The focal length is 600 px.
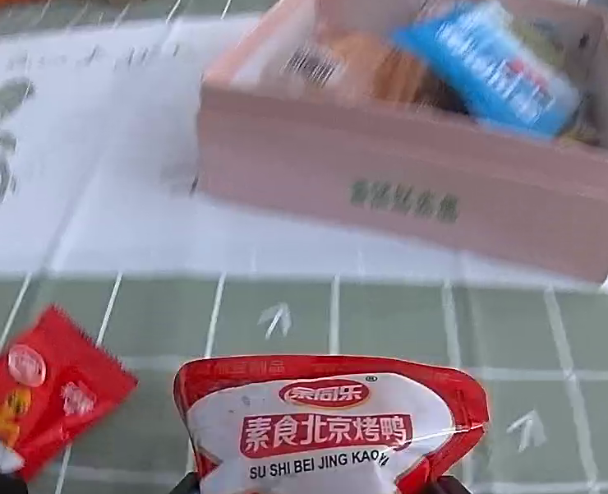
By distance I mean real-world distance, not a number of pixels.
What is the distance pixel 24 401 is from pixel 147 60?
1.009 ft

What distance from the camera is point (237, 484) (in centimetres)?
11.8

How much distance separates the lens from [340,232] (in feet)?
0.970

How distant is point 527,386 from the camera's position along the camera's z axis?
0.751ft

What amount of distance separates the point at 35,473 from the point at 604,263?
0.845ft

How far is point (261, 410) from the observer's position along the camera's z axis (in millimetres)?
132

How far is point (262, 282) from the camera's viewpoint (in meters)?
0.272

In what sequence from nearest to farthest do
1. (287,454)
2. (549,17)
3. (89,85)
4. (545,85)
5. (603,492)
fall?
1. (287,454)
2. (603,492)
3. (545,85)
4. (549,17)
5. (89,85)

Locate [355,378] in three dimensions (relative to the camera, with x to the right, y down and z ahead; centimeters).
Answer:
(1.2, 3.0, 13.8)

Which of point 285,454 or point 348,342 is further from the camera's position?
point 348,342

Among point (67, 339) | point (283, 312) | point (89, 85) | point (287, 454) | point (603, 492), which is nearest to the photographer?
point (287, 454)

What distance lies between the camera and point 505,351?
24.2 centimetres

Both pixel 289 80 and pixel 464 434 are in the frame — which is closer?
pixel 464 434

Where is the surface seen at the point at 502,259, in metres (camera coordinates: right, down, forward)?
(0.093, 0.004, 0.279)

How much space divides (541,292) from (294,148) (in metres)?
0.131

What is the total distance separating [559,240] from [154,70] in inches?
12.01

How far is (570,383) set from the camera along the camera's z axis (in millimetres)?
229

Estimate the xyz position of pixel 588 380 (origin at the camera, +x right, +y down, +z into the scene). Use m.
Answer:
(0.118, 0.052, 0.230)

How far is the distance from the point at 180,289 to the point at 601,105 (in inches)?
10.13

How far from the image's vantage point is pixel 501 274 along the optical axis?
27.4 cm

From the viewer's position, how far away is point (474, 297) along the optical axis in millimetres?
264

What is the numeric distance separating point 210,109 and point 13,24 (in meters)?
0.389
